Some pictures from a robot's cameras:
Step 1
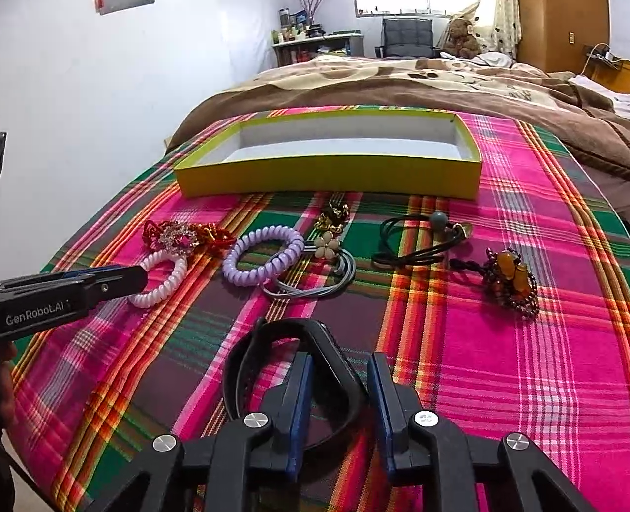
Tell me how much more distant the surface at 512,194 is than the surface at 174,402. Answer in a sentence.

From the viewpoint, the surface at 512,194 is farther than the surface at 174,402 by approximately 0.091 m.

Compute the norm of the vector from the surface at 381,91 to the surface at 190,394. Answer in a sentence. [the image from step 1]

A straight line from the surface at 381,91 to the surface at 190,394 would be 0.897 m long.

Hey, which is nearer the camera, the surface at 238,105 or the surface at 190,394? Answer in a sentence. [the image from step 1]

The surface at 238,105 and the surface at 190,394 differ in depth, and the closer of them is the surface at 190,394.

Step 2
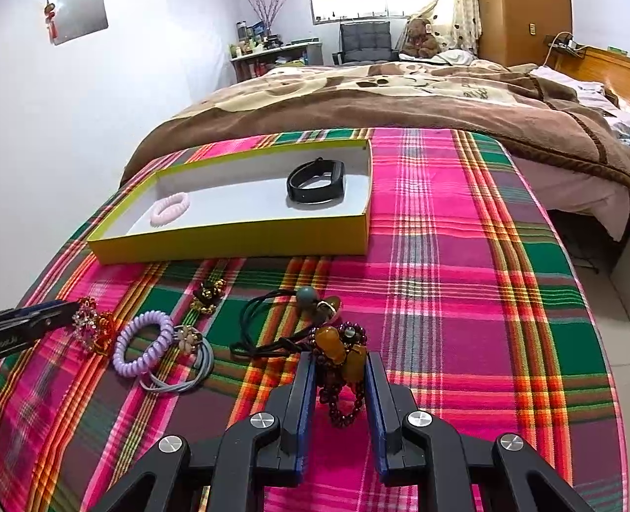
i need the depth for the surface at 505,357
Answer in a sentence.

The estimated depth of the surface at 505,357 from the camera is 0.131 m.

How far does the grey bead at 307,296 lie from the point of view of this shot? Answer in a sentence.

From where the picture was taken, the grey bead at 307,296 is about 0.177 m away.

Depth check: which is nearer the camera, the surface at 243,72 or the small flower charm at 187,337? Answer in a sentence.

Checking the surface at 243,72 against the small flower charm at 187,337, the one with less depth is the small flower charm at 187,337.

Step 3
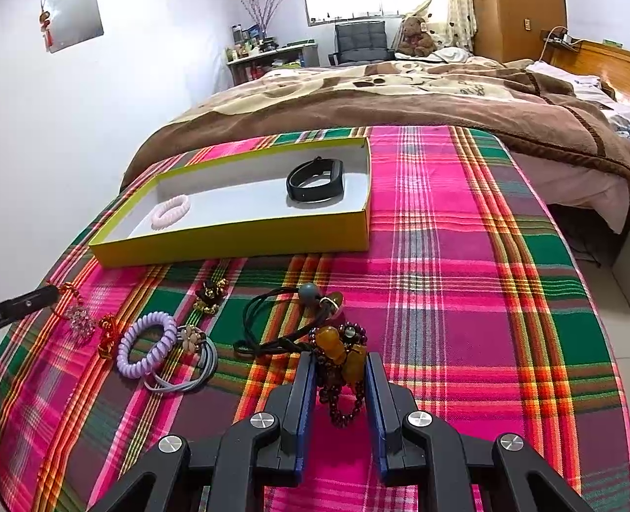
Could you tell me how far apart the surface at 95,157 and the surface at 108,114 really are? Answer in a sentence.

A straight line from the surface at 95,157 to the surface at 108,114 would be 0.272 m long.

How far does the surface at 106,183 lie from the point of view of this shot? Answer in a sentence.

Relative to the camera, the surface at 106,183 sits at a depth of 1.359 m.

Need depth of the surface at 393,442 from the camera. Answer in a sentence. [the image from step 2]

The surface at 393,442 appears at a camera distance of 0.063 m.

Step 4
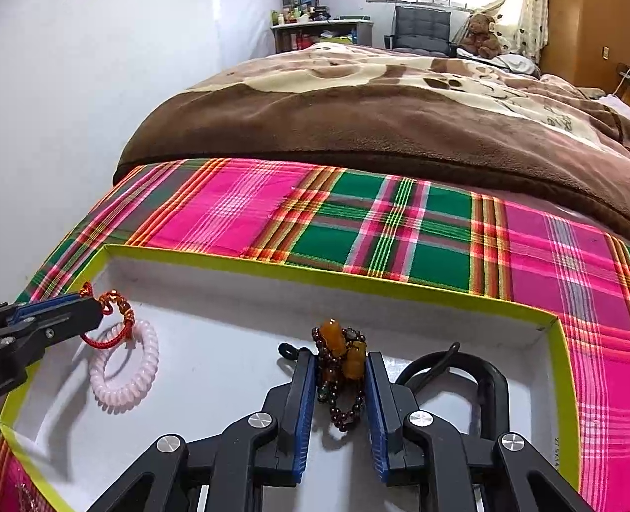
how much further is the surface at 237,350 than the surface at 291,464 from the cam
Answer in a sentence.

From the viewpoint, the surface at 237,350 is farther than the surface at 291,464 by approximately 0.087 m.

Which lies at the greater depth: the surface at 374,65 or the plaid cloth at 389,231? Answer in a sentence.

Between the surface at 374,65 and the plaid cloth at 389,231, the object deeper in the scene is the surface at 374,65.

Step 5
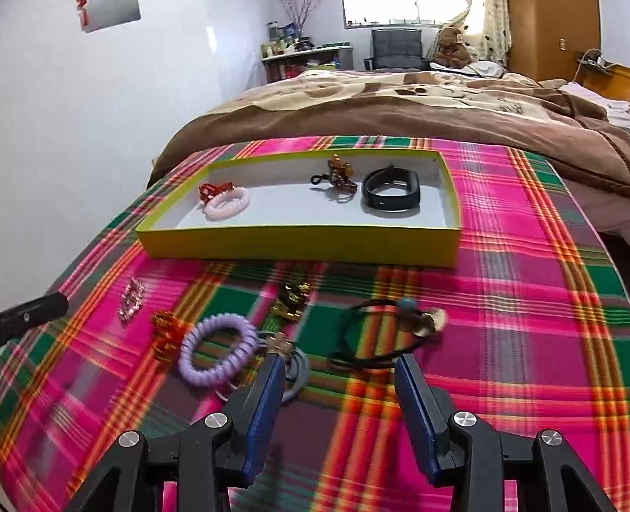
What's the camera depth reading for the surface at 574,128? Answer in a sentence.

As far as I can tell, the surface at 574,128 is 0.620 m from the camera.

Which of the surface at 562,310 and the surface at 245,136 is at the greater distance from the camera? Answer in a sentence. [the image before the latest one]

Of the surface at 562,310 and the surface at 245,136, the one sitting further away is the surface at 245,136.

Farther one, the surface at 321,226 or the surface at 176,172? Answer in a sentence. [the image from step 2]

Between the surface at 321,226 and the surface at 176,172, the more distant from the lens is the surface at 176,172.

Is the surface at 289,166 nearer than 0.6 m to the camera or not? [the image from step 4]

Yep.

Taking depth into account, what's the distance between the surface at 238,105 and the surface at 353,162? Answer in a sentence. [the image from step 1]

The 3D distance between the surface at 238,105 and the surface at 353,162 comes to 0.792 m.

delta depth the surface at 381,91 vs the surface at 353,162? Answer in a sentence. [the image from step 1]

Compared with the surface at 353,162, the surface at 381,91 is farther from the lens by 0.562 m.

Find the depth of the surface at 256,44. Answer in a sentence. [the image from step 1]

From where the picture was taken, the surface at 256,44 is about 2.097 m away.

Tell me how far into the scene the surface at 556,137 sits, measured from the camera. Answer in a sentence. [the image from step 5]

Along the camera's viewing axis, the surface at 556,137 is 0.570 m out.

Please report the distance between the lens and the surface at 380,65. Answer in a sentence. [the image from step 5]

The distance between the camera and the surface at 380,65 comes out to 2.255 m.

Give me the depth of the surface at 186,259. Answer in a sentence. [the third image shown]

Seen from the camera, the surface at 186,259 lies at a depth of 0.242 m.

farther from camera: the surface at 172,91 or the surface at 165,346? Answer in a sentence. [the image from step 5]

Comparing how far the surface at 172,91 and the surface at 165,346 are from the camera, the farther is the surface at 172,91.

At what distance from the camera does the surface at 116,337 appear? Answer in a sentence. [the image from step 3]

The surface at 116,337 sits 0.183 m from the camera.

